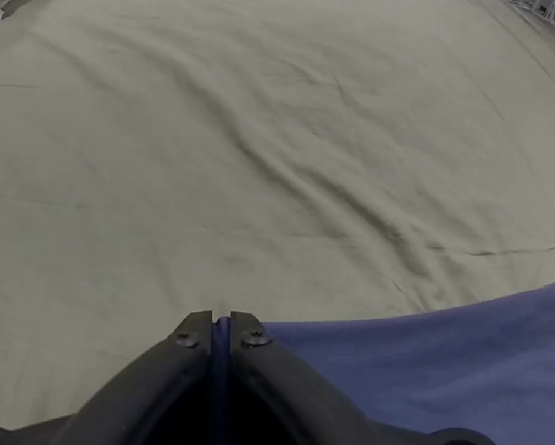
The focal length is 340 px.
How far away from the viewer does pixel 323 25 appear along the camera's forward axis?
0.386 metres

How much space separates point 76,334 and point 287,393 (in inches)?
5.25

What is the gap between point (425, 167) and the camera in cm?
28.4

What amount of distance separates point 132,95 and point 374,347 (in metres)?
0.252

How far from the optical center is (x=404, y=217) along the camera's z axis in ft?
0.798

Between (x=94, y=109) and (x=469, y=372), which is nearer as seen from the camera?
(x=469, y=372)

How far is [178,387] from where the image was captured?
0.076 metres

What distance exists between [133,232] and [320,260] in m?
0.114

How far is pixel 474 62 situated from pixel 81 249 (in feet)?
1.884

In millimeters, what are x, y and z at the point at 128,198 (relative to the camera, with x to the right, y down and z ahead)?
(-93, -14, 198)

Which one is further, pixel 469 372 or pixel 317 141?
pixel 317 141

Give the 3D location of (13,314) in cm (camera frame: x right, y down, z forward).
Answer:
(-14.0, 5.8, 14.3)

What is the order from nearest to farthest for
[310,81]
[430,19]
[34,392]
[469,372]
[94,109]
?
[34,392]
[469,372]
[94,109]
[310,81]
[430,19]

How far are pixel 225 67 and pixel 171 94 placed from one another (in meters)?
0.067

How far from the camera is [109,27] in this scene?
301mm

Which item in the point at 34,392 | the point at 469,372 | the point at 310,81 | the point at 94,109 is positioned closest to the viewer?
the point at 34,392

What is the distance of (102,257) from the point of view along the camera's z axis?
17.5cm

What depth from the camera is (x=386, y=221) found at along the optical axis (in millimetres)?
234

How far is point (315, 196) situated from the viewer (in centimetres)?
22.9

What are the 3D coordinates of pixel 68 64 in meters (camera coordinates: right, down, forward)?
(-0.199, -0.149, 0.256)

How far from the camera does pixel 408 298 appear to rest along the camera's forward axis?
21.0 centimetres

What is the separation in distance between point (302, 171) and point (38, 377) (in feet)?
0.684
